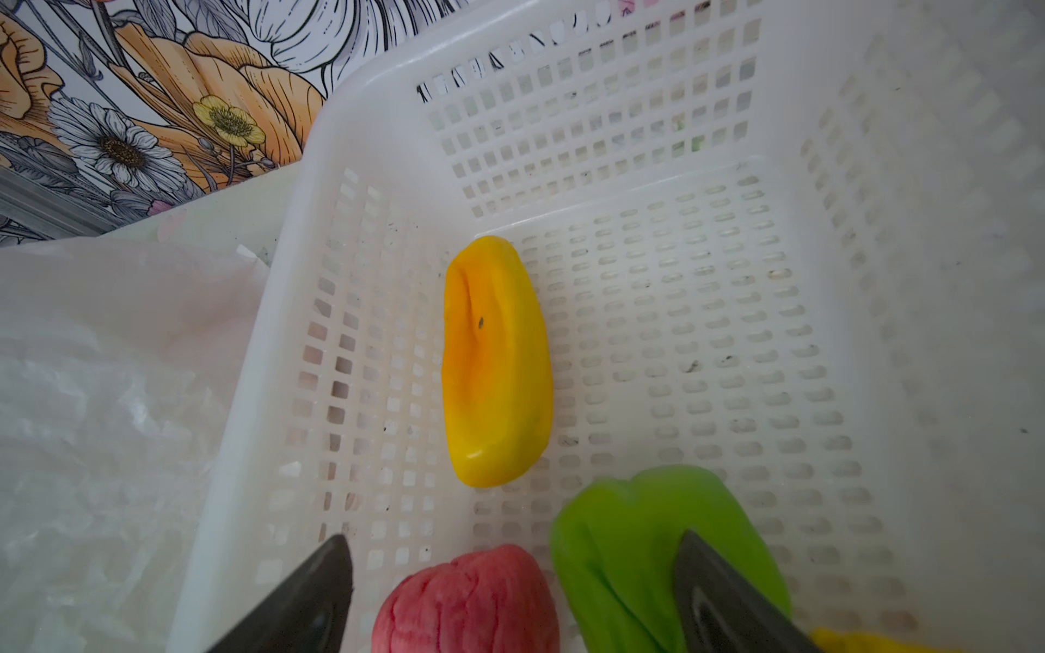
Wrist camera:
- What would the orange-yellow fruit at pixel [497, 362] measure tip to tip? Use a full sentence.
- The overall length of the orange-yellow fruit at pixel [497, 362] works out to 114 millimeters.
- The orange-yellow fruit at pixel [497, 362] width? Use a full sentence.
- For the orange-yellow fruit at pixel [497, 362], the width is 50 millimeters.
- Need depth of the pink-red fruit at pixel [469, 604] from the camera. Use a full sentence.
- From the viewpoint of this photo, the pink-red fruit at pixel [469, 604] is 119 millimeters away.
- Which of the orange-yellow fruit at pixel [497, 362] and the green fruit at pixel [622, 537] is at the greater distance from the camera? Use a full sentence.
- Ranking the orange-yellow fruit at pixel [497, 362] and the green fruit at pixel [622, 537] by depth, the farther comes out as the orange-yellow fruit.
